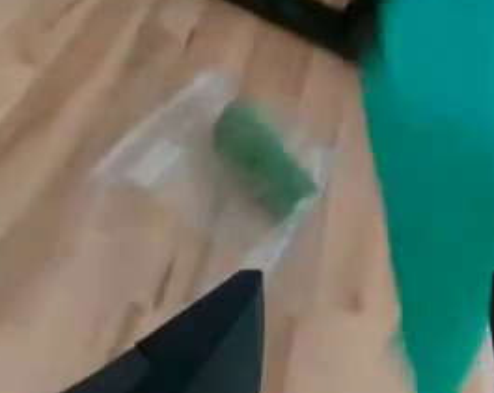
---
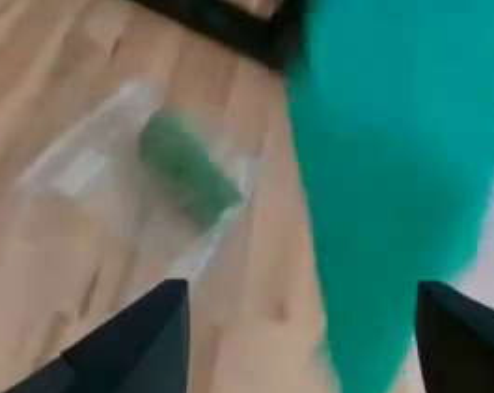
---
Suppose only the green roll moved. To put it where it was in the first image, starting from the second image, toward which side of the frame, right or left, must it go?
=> right
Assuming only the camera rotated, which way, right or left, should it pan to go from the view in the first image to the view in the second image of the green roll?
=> right
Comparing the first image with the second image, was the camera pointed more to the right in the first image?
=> no
